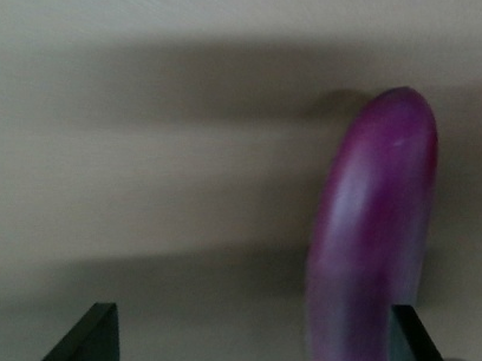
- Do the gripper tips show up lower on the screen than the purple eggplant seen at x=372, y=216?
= yes
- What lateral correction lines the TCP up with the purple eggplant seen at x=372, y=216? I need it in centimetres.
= 4.1 right
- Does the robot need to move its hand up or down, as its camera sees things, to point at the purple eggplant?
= up
